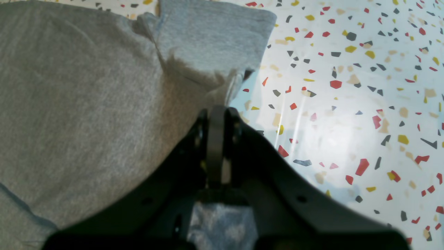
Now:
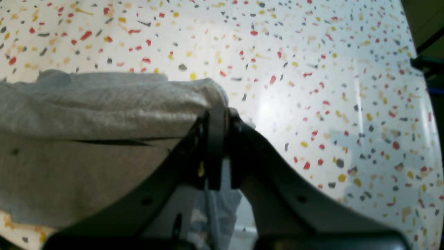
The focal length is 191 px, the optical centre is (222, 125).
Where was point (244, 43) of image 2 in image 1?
[318, 104]
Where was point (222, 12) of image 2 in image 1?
[288, 55]
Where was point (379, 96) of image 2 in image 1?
out of view
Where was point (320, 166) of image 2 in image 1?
out of view
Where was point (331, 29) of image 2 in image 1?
out of view
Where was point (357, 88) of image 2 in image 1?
out of view
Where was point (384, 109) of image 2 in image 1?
out of view
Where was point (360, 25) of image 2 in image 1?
out of view
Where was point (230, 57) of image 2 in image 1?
[295, 126]
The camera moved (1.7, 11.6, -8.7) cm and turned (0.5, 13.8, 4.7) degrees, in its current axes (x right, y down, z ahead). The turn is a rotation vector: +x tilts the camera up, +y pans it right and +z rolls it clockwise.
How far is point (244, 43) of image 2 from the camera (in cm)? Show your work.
Match in image 1: (318, 104)
Lens distortion: small
Corrected for the turn = (318, 104) rotated by (-0.5, -13.8, -4.7) degrees = (264, 102)
Disparity in y = 102 - 43 = 59 px
Pixels from centre = 102 - 125 = -23 px
Depth = (focal length × move down - pixels from centre × move ahead) / disparity = (191 × 11.6 - (-23) × (-8.7)) / 59 = (2215.6 - 200.1) / 59 = 2015.5 / 59 = 34.2 cm
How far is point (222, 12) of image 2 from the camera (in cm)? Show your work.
Match in image 1: (288, 55)
Lens distortion: small
Corrected for the turn = (288, 55) rotated by (-0.5, -13.8, -4.7) degrees = (234, 57)
Disparity in y = 57 - 12 = 45 px
Pixels from centre = 57 - 125 = -68 px
Depth = (focal length × move down - pixels from centre × move ahead) / disparity = (191 × 11.6 - (-68) × (-8.7)) / 45 = (2215.6 - 591.6) / 45 = 1624 / 45 = 36.1 cm
